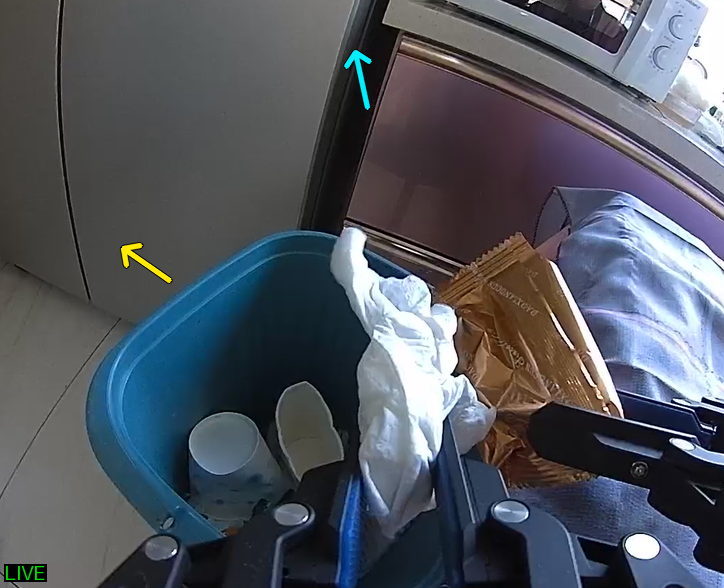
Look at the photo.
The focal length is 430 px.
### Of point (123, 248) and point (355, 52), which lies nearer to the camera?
Point (355, 52).

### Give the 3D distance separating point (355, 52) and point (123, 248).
57.6 cm.

